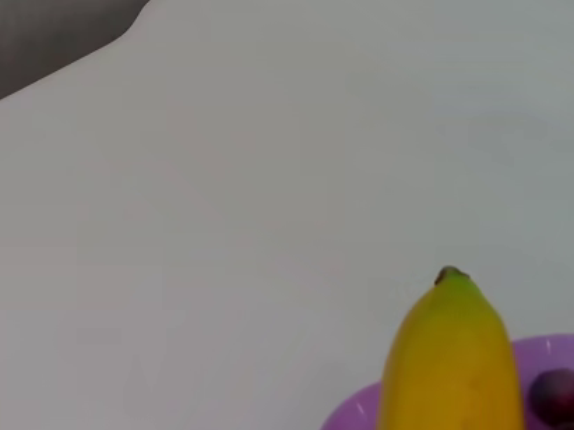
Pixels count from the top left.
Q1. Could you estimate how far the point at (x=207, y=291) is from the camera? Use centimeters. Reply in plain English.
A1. Maybe 36.2 centimeters.

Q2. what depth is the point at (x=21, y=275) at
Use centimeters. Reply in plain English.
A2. Somewhere near 37.3 centimeters.

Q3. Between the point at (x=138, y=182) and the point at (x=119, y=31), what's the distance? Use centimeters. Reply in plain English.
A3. My estimate is 16.6 centimeters.

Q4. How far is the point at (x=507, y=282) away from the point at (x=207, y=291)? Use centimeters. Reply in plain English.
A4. Straight line: 12.5 centimeters.

